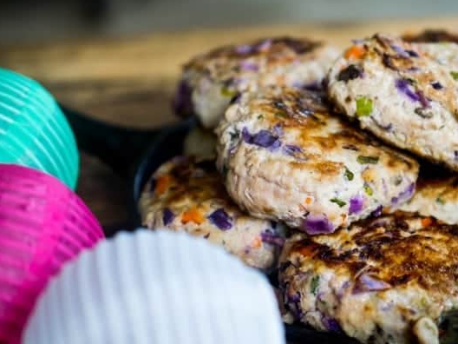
The distance from the camera to the black cast iron skillet at (169, 145) is 493 mm.
The distance from the camera to the skillet handle at (114, 140) is 493 mm.
The distance from the camera to the browned burger patty at (392, 282) is 378 mm.
